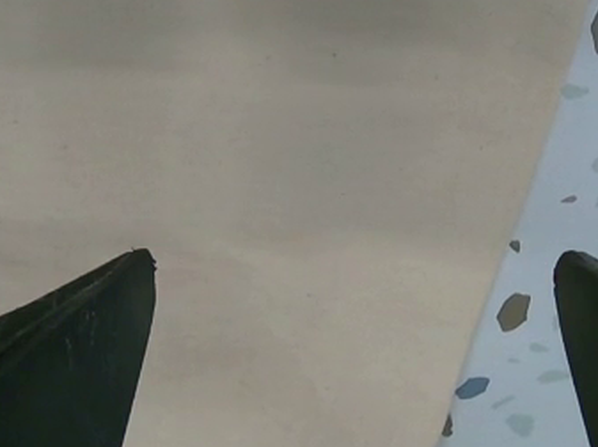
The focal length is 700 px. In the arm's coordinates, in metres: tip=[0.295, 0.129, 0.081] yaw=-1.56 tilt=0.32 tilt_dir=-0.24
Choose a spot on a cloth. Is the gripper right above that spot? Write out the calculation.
Cloth: pixel (229, 11)
Going straight down, the gripper lands at: (335, 116)
Gap right in the image ≈ -0.029 m
Gap up in the image ≈ 0.033 m
Image right, in the arm's axes = (cos(yaw), sin(yaw)) = (cos(-1.56), sin(-1.56)) = (0.011, -1.000)
Image up, in the arm's axes = (-sin(yaw), cos(yaw)) = (1.000, 0.011)
Move = gap right · image right + gap up · image up = -0.029 · (0.011, -1.000) + 0.033 · (1.000, 0.011) = (0.033, 0.029) m
New position = tip + move = (0.295, 0.129) + (0.033, 0.029) = (0.328, 0.158) m
Length of the move = √(0.033² + 0.029²) = 0.044 m
Lined up (within 0.02 m)? 0.044 ≥ 0.02, so no
